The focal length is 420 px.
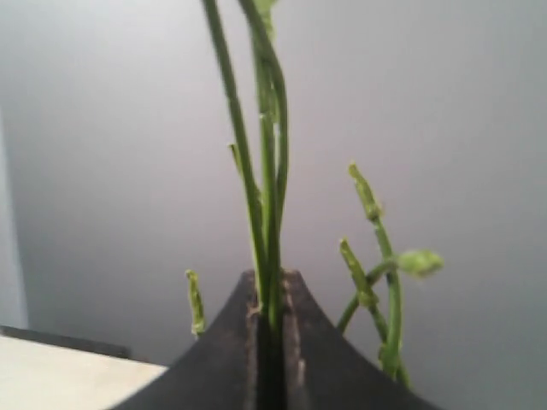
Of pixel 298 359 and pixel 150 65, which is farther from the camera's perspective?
pixel 150 65

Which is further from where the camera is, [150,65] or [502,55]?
[150,65]

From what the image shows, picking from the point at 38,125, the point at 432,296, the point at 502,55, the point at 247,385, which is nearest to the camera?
the point at 247,385

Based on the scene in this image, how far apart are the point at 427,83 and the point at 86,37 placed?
626 mm

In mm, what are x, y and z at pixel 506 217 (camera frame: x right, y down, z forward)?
(382, 48, 695)

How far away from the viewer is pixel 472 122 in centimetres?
67.9

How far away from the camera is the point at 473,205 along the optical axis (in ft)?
2.310

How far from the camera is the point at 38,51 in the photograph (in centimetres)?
83.8

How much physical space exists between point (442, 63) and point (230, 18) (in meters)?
0.354

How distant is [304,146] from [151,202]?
33.2 cm

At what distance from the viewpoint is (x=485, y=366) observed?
2.449 feet

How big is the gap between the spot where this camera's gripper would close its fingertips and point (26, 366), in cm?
62.2

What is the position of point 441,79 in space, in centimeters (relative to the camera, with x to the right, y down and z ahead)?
(26.9, -17.2, 67.6)

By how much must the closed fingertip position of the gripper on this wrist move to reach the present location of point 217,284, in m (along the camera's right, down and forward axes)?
(-0.110, 0.161, 0.725)

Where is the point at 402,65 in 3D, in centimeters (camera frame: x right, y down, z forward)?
(21.0, -19.8, 68.6)

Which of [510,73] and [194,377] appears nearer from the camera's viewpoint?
[194,377]

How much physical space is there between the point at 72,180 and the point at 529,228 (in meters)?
0.859

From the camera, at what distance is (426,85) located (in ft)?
2.242

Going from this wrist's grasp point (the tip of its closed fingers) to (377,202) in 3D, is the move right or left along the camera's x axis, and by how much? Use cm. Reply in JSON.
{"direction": "right", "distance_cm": 18.4}

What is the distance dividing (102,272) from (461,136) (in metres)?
0.752

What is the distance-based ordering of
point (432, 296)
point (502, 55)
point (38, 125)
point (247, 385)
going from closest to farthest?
point (247, 385), point (502, 55), point (432, 296), point (38, 125)

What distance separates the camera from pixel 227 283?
0.840 m

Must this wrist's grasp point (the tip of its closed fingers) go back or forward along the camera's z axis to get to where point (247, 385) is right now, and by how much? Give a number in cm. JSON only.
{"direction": "back", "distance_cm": 5.5}

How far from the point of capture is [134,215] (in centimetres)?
86.2

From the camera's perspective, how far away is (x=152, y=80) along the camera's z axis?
0.793 meters

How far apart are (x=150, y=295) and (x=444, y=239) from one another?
0.588 meters

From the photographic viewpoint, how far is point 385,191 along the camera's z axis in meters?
0.734
